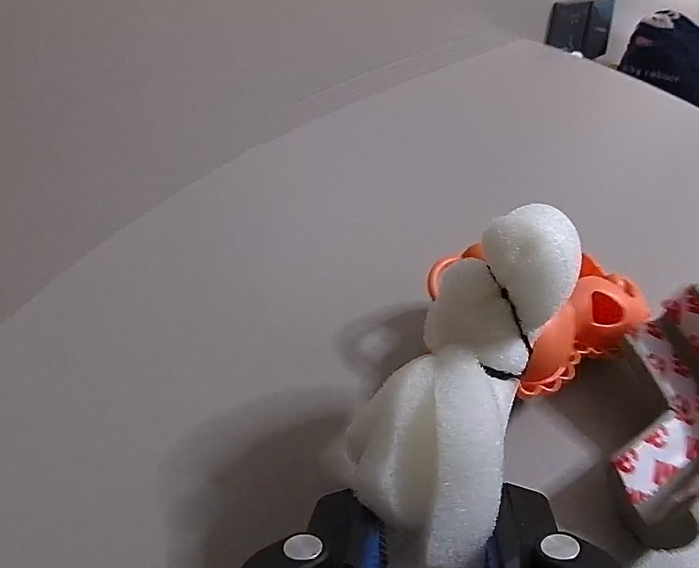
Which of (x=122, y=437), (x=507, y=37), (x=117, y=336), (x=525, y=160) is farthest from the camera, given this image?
(x=507, y=37)

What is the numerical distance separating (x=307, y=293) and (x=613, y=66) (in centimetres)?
62.1

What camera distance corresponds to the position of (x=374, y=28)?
0.940 feet

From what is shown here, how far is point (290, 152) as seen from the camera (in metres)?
0.266

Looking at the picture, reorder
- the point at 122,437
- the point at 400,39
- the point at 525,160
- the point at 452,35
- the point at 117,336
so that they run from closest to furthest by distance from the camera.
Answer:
1. the point at 122,437
2. the point at 117,336
3. the point at 525,160
4. the point at 400,39
5. the point at 452,35

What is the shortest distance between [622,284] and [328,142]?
0.590ft

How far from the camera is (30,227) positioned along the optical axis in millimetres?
188

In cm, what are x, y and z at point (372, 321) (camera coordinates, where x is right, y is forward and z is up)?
(0.8, 17.8, -1.3)

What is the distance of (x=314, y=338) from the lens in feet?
0.570

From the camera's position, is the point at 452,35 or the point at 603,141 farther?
the point at 452,35

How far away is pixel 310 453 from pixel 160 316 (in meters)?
0.086

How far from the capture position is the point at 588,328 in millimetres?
144

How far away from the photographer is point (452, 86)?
1.079ft

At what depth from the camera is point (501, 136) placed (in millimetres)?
274

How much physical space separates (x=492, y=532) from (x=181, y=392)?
11.9 cm

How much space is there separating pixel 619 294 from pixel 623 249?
70 millimetres

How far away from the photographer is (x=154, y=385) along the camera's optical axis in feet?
0.534

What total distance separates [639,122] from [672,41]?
1.039ft

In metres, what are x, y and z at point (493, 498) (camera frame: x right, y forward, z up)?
(0.025, 0.078, -0.038)

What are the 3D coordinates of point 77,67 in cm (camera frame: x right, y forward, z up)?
(-11.8, 17.0, 9.3)

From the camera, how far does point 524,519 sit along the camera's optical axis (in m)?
0.080

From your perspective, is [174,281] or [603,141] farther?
[603,141]
